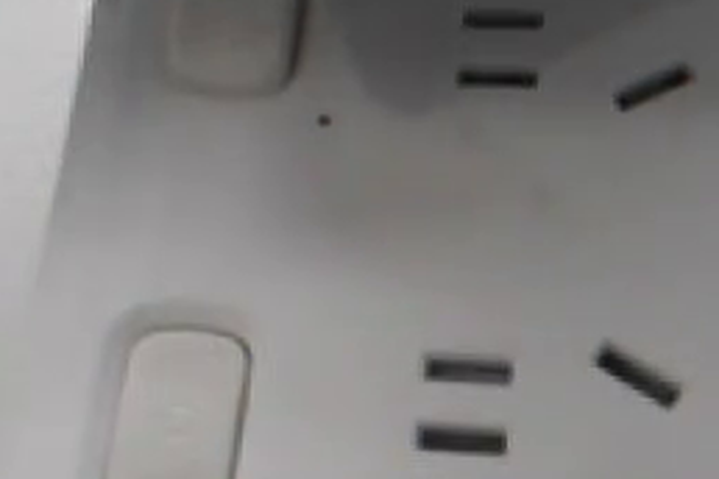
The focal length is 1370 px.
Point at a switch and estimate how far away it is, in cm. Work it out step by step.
Location: (179, 413)
Edges: (117, 417), (238, 437)
Size in the image = √((238 − 117)² + (437 − 417)²) = 123 px
Physical size ≈ 1.1 cm
Distance from the camera = focal length × physical size ÷ size in the image = 1370 × 1.1 ÷ 123 = 12.3 cm
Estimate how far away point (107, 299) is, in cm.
12.3
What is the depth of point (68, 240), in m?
0.13
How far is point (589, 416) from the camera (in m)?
0.11
